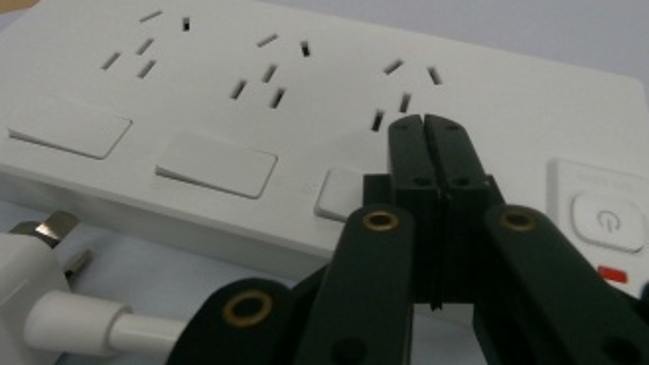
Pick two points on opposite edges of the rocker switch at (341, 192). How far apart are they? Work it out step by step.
Real size ≈ 1.4 cm
Opposite edges: (333, 218), (350, 169)
Apparent size = √((350 − 333)² + (218 − 169)²) = 52 px
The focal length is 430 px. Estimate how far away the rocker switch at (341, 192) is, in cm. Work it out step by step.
Distance from the camera = focal length × real size ÷ apparent size = 430 × 1.4 ÷ 52 = 11.6 cm
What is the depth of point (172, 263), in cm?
12.4
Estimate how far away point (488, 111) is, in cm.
13.1
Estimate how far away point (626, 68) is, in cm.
18.4
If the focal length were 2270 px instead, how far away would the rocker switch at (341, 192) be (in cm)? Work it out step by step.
Distance from the camera = focal length × real size ÷ apparent size = 2270 × 1.4 ÷ 52 = 61.1 cm
